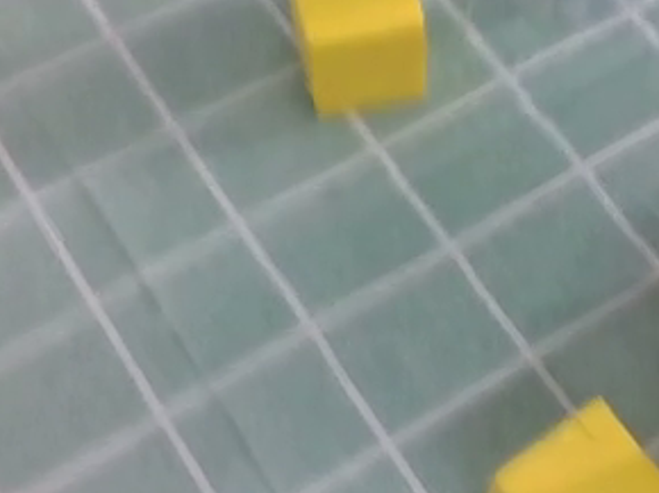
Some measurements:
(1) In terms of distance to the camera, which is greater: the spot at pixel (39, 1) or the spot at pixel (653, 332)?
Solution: the spot at pixel (39, 1)
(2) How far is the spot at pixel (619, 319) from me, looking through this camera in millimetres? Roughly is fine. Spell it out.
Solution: four hundred fifteen millimetres
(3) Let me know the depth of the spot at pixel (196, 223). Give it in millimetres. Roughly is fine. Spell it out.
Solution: four hundred forty-two millimetres
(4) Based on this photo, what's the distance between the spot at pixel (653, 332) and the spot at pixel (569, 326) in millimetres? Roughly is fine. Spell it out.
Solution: twenty-five millimetres
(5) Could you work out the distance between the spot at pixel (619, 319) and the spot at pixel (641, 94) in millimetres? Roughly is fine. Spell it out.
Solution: eighty-seven millimetres
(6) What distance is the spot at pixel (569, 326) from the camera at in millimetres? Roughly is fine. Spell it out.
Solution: four hundred fifteen millimetres
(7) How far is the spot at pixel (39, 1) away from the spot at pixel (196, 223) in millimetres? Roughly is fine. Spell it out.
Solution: one hundred nine millimetres
